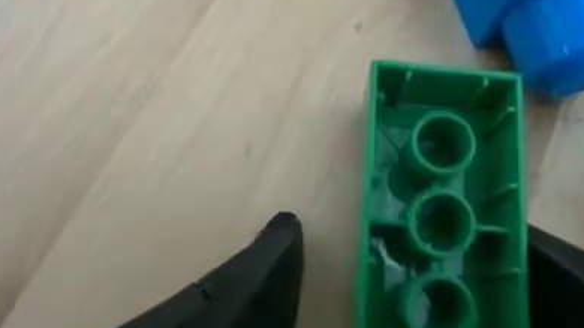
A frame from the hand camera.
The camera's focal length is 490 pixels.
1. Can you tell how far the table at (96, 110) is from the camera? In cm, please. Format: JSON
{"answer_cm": 11.9}
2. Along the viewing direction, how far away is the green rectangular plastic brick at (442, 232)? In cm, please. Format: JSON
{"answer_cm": 8.8}
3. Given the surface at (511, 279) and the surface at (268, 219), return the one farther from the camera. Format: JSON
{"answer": "surface at (268, 219)"}
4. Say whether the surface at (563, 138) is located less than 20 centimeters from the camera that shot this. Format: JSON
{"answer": true}
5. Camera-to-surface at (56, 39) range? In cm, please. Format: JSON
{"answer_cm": 12.5}
